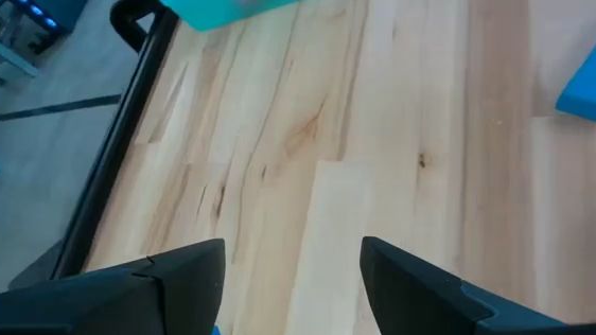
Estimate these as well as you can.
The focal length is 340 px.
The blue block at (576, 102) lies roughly 19 centimetres from the fingertips.
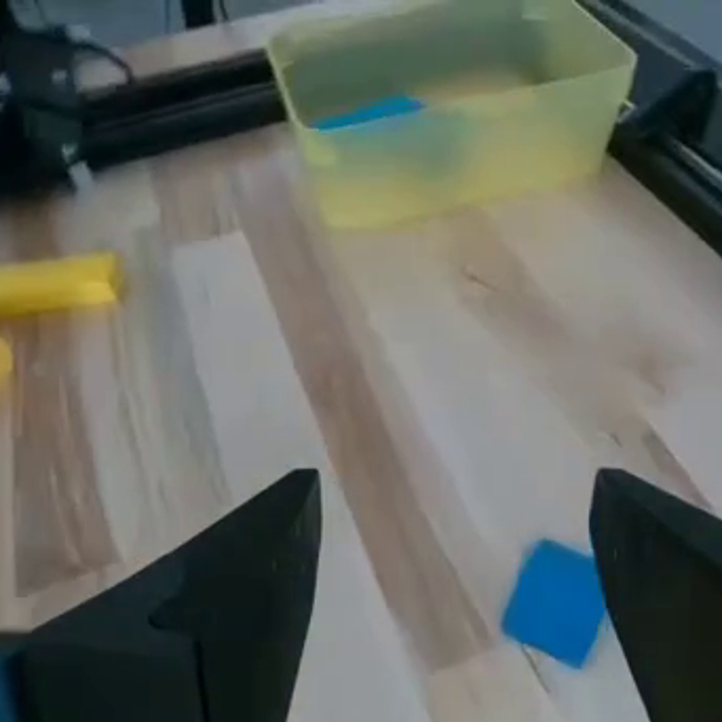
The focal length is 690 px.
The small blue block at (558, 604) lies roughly 14 centimetres from the fingertips.
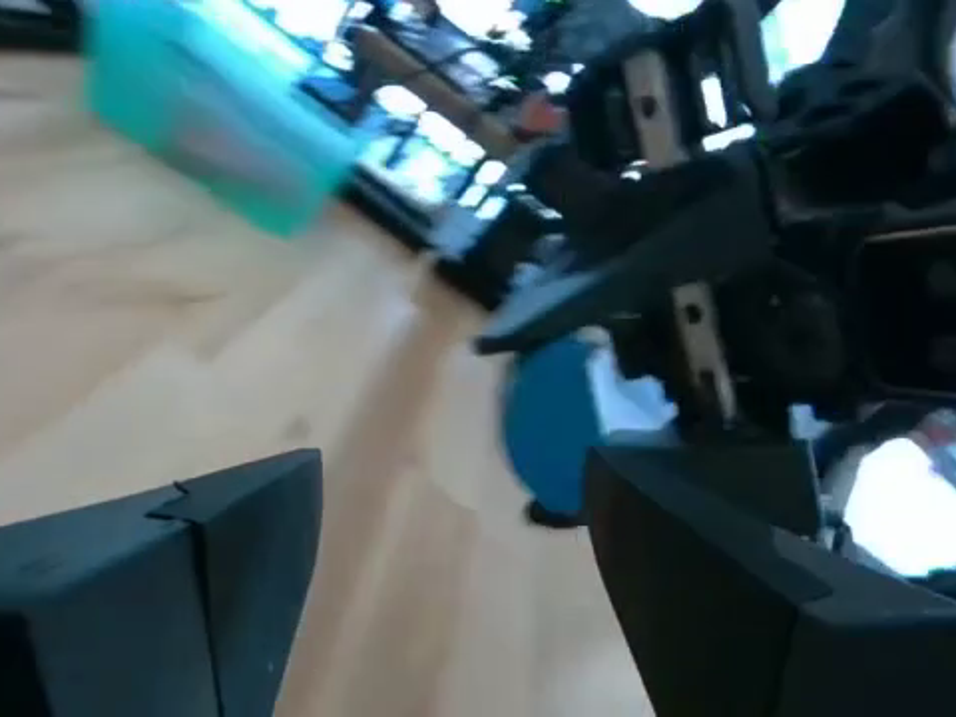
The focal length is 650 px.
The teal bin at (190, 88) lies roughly 40 centimetres from the fingertips.
